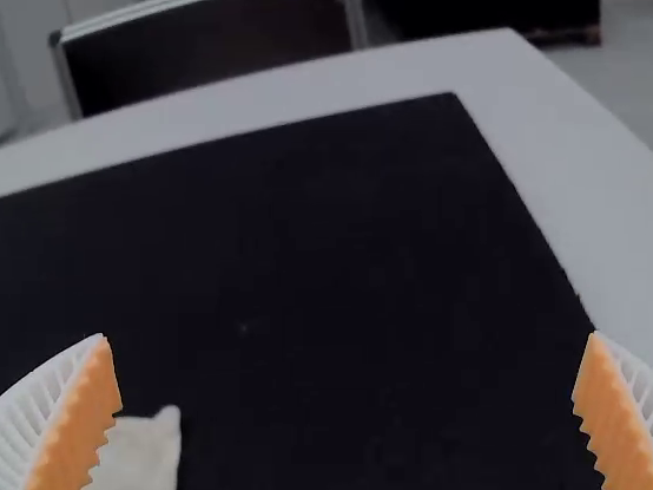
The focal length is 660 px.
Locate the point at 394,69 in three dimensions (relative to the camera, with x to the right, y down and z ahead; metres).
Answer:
(0.100, -0.261, 0.936)

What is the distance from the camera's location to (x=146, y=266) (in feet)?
1.948

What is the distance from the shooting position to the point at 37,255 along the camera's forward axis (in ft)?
2.141

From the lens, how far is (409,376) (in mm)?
425

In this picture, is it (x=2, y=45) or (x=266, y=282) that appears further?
(x=2, y=45)

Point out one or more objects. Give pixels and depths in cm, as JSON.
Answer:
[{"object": "towel", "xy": [134, 468], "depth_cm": 39.1}]

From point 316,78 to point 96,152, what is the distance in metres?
0.348

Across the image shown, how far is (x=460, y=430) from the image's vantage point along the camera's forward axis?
37.8 cm

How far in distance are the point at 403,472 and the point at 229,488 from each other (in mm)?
106

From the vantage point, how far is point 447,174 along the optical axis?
0.633 metres

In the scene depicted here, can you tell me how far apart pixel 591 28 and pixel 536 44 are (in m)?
0.330

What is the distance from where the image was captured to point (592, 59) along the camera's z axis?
2760 millimetres

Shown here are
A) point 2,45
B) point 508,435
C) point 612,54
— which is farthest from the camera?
point 2,45

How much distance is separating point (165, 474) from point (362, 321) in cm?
18.4

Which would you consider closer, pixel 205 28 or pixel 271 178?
pixel 271 178

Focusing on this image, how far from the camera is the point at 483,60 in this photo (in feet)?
2.989

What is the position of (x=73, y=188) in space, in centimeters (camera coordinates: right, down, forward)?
(-32.5, -7.3, 77.8)

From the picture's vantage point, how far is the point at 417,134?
0.719 meters
